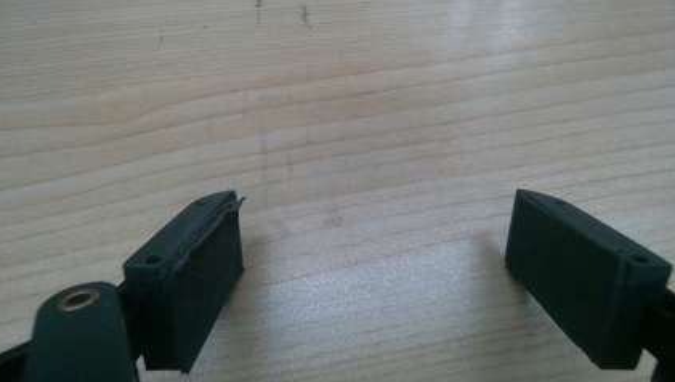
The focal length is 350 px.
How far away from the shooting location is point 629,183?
0.118 meters

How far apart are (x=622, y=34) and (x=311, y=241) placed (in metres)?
0.163

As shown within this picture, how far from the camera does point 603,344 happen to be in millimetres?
65

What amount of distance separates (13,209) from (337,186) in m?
0.110

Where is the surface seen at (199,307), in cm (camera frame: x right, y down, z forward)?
(-2.8, 2.4, 7.1)

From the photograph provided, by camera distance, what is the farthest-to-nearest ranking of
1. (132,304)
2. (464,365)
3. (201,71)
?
(201,71) > (464,365) > (132,304)

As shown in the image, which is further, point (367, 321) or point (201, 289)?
point (367, 321)

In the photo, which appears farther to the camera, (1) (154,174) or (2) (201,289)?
(1) (154,174)

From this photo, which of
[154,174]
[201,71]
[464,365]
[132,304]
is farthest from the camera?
[201,71]

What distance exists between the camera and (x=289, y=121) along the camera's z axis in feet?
0.433

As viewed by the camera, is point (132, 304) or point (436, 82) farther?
point (436, 82)

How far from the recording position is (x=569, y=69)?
0.466 feet

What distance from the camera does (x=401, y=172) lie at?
122 millimetres

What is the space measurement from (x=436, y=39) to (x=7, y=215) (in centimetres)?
17.5

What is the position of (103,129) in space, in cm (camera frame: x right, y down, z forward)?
(-8.9, -2.3, 13.2)

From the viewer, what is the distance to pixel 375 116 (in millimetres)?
133

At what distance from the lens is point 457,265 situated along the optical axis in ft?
0.353

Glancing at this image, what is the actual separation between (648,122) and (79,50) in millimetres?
233

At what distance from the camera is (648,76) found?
14.0 cm

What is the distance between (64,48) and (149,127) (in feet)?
0.210

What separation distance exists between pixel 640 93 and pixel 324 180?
0.129 metres

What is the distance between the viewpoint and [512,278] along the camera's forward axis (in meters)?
0.106

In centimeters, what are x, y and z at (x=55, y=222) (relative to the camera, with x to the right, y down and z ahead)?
(-9.4, 1.0, 11.5)
